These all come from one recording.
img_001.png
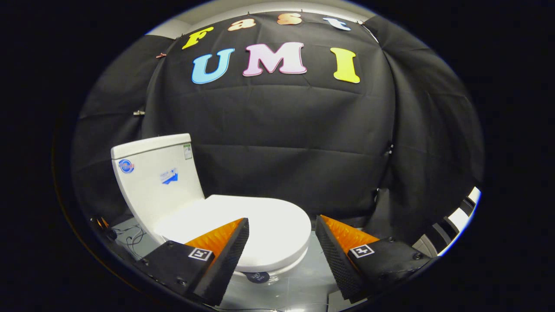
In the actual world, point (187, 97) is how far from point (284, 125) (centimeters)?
70.6 cm

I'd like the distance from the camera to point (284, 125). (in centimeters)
72.6 cm

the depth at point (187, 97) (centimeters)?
69.5 cm

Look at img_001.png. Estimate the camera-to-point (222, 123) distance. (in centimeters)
74.6 cm

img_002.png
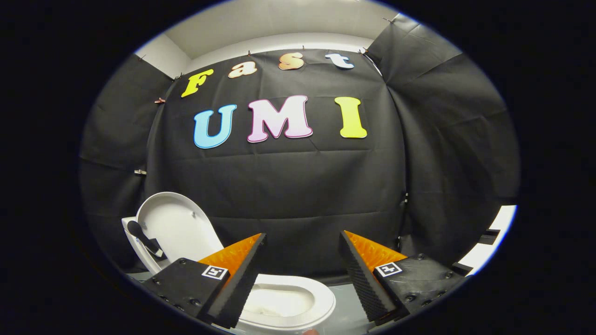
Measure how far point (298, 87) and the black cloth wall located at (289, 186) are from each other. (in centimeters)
67.6 cm

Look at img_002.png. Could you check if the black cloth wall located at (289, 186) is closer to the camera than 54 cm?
No

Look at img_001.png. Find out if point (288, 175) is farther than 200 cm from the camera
No

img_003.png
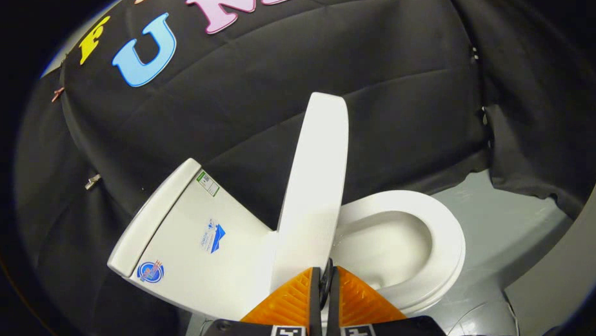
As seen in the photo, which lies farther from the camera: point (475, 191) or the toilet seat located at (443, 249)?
Point (475, 191)

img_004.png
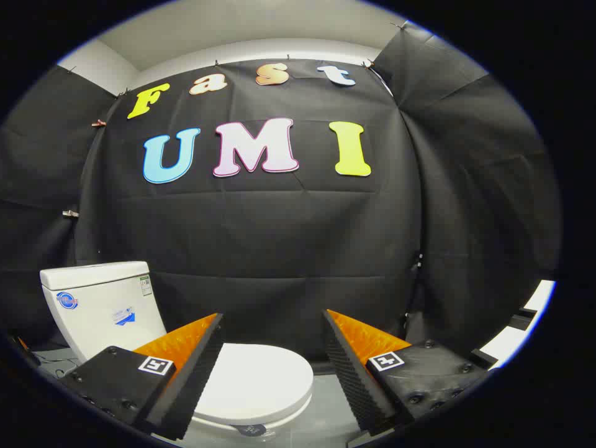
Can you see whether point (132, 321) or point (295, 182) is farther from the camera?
Point (295, 182)

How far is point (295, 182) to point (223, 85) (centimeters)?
78.4 cm

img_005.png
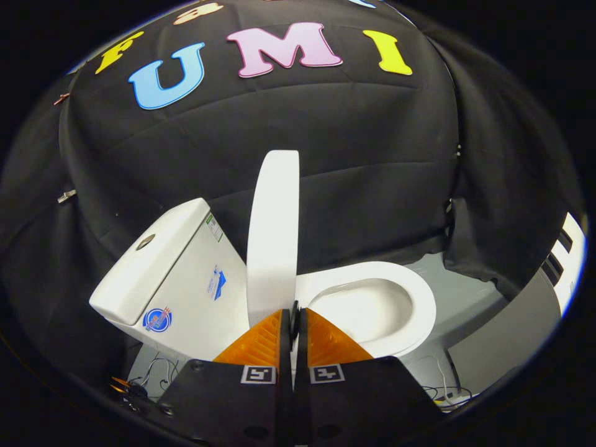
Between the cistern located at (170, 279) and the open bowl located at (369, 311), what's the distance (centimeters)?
56.0 cm

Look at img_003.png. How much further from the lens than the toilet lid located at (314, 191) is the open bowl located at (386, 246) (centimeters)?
35.6 cm

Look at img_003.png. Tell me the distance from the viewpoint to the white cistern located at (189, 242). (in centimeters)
36.6 cm

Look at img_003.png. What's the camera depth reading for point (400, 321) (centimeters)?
5.5 cm

